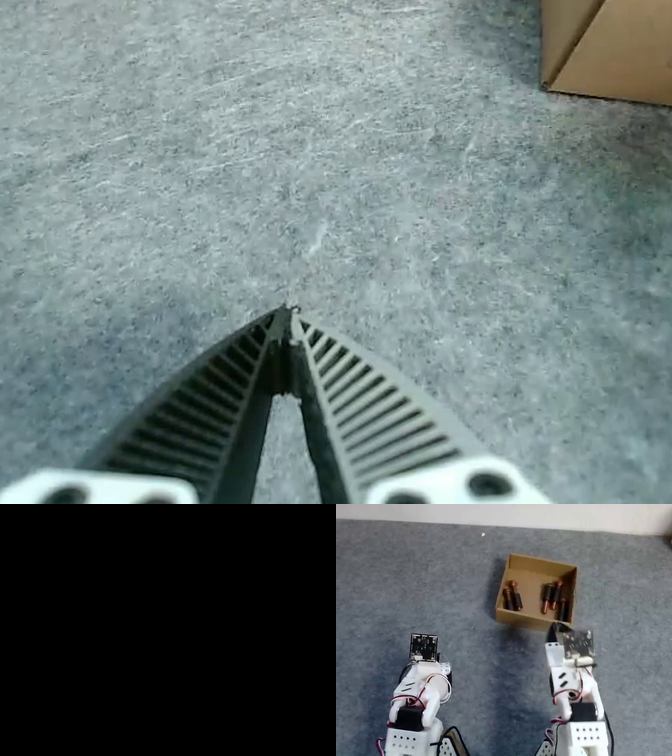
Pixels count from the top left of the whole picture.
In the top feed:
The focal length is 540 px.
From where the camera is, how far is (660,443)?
16.1cm

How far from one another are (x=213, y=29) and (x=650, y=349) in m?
0.195

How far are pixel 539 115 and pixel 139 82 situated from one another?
0.501 ft

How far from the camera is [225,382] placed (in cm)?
10.3

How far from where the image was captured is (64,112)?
19.8 centimetres

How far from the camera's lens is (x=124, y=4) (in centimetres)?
22.1

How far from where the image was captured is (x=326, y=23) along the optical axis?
0.220m

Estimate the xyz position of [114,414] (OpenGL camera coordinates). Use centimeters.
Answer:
(-6.5, -4.8, -15.8)

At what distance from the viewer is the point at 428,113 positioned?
0.204 metres

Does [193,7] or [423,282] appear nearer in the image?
[423,282]

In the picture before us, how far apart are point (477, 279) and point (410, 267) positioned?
22 mm

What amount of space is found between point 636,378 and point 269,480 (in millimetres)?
114

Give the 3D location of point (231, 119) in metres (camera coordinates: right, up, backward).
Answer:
(-0.039, 0.050, -0.200)

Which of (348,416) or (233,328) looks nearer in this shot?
(348,416)

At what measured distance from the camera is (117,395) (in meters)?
0.160

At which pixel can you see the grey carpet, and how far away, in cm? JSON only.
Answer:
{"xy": [178, 130], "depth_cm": 19.7}

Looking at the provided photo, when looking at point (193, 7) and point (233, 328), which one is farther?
point (193, 7)

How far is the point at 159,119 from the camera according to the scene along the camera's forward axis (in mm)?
199
